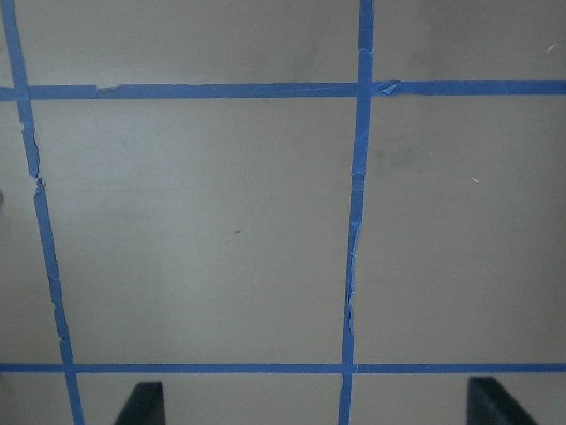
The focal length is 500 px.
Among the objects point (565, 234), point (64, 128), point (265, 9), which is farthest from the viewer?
point (565, 234)

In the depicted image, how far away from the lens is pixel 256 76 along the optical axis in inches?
13.61

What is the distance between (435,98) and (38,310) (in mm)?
354

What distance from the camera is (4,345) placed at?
1.375 feet

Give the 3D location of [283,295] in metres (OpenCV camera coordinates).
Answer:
(0.000, 0.068, 0.405)

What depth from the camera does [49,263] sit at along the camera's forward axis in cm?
39.3

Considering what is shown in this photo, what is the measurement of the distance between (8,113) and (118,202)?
9.9 centimetres

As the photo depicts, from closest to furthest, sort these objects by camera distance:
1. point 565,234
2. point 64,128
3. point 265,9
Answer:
point 265,9 < point 64,128 < point 565,234

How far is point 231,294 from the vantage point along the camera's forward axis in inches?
15.91

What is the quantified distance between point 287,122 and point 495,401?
259 mm

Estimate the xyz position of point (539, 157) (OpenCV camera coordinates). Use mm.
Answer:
(188, -40, 367)

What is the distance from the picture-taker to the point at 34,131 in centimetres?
35.8

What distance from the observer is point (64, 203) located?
376 millimetres

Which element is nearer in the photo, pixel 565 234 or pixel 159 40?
pixel 159 40

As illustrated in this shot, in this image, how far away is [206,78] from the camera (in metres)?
0.346

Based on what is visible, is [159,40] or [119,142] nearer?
[159,40]

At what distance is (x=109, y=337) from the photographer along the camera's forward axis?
1.369 ft

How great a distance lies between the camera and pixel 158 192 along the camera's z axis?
374mm

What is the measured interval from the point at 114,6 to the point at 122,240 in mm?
170

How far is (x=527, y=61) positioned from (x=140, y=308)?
345mm

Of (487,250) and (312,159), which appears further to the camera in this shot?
(487,250)

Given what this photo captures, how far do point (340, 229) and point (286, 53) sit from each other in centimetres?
13.6

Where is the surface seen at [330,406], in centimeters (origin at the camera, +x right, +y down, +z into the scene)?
(4.2, 17.2, 44.3)
